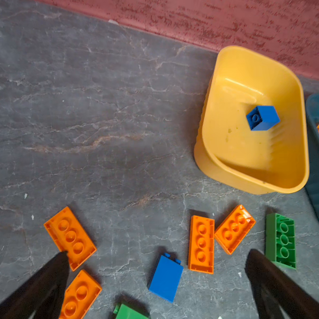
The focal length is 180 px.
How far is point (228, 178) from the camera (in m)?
0.260
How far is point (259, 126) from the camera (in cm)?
33.5
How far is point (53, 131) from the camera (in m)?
0.277
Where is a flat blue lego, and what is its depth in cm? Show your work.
Location: (165, 277)
Opposite edges: (154, 272), (179, 281)
Apparent size = sqrt((179 - 154)^2 + (281 - 272)^2) = 27 px
Actual size ≈ 3.3 cm
Depth = focal length * actual size / apparent size = 180 * 3.3 / 27 = 22.0 cm
